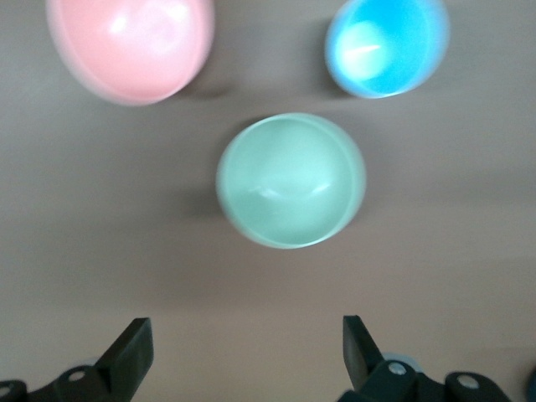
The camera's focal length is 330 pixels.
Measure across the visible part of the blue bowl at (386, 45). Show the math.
True span ≈ 11.4 cm
Edge pixels: (325, 48), (445, 48)
Span in pixels = 445 - 325 = 120 px
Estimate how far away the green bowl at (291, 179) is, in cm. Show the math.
True span ≈ 13.0 cm
Edge pixels: (266, 118), (316, 242)
Span in pixels = √((316 - 266)² + (242 - 118)²) = 134 px
Depth = focal length × true span / span in pixels = 330 × 13.0 / 134 = 32.0 cm
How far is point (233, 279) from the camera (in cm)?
41.6
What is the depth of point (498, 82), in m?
0.311
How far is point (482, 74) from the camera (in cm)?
31.0
